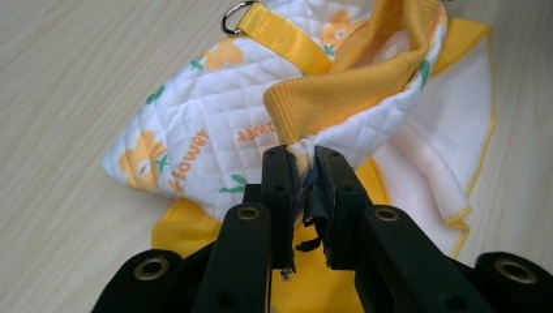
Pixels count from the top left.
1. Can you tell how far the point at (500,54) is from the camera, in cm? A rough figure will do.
21 cm
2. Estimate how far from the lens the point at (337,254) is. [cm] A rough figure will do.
8 cm
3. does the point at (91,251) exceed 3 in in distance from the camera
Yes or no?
Yes
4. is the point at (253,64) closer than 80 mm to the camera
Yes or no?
No
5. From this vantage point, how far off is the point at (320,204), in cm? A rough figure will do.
9 cm
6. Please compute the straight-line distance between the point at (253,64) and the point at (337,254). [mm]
91 mm
